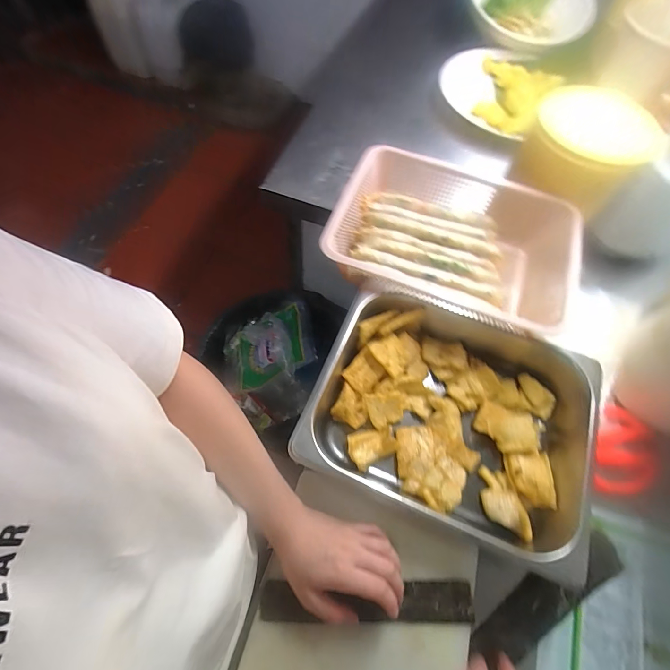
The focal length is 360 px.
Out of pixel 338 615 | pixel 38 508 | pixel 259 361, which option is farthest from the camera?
pixel 259 361

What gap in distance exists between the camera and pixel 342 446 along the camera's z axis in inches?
18.08

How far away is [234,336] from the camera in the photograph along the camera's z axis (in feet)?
3.292

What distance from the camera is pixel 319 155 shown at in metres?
0.745

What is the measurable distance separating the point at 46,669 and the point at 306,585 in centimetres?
23.9

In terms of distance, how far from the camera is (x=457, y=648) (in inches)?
14.13

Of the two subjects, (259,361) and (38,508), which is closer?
(38,508)

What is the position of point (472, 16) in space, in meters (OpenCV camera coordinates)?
(0.295, -0.686, 0.786)

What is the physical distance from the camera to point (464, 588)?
0.384 metres

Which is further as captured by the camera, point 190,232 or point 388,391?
point 190,232

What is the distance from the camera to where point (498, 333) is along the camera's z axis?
482 mm

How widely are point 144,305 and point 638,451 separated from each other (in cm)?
60.9

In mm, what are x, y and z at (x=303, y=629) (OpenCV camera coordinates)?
(-33, 300, 366)

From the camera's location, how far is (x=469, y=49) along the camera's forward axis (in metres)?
0.828

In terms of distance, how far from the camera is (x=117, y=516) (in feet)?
0.626

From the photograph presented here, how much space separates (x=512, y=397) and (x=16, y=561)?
19.91 inches

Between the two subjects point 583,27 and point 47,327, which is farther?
point 583,27

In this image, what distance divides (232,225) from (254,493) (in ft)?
5.303

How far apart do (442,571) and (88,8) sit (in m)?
2.305

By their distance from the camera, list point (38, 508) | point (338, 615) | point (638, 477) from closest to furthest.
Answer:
point (38, 508), point (338, 615), point (638, 477)

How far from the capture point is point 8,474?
153 millimetres

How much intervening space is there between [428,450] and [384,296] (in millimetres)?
208

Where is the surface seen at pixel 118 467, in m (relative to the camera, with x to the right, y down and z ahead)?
(-0.115, 0.071, 0.190)
